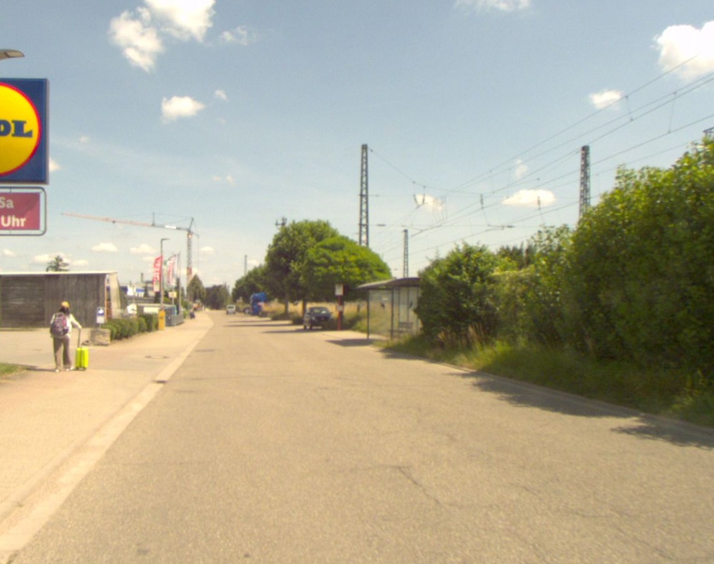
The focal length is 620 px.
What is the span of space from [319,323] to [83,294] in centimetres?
2406

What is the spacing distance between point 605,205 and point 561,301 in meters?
2.07

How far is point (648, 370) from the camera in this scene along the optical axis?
10373 mm

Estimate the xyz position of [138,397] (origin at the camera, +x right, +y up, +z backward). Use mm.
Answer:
(-4151, -2160, -11042)

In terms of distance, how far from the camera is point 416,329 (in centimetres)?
2226

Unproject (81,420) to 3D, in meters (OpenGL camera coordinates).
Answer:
(-4.12, -2.04, -8.53)

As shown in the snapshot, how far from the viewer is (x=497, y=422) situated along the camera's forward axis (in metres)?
9.22

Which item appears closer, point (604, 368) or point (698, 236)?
point (698, 236)

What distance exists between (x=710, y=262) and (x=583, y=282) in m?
2.99

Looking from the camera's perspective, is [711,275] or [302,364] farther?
[302,364]

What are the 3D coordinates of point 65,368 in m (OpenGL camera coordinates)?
(-6.85, -2.02, -13.40)

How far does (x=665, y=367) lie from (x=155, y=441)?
24.4 ft

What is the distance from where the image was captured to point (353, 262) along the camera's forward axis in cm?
3844

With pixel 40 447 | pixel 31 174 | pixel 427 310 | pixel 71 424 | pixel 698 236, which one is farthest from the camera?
pixel 427 310

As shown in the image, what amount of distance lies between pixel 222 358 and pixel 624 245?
1264cm

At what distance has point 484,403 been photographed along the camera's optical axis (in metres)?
10.8

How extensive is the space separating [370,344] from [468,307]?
8340 millimetres

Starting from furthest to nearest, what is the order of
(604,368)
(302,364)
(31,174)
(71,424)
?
(302,364), (604,368), (31,174), (71,424)

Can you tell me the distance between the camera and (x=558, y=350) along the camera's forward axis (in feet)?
43.9

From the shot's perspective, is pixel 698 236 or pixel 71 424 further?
pixel 698 236

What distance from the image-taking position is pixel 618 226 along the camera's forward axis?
11425 mm

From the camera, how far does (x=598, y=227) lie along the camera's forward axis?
11.5 meters

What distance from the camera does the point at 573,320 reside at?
12225 mm
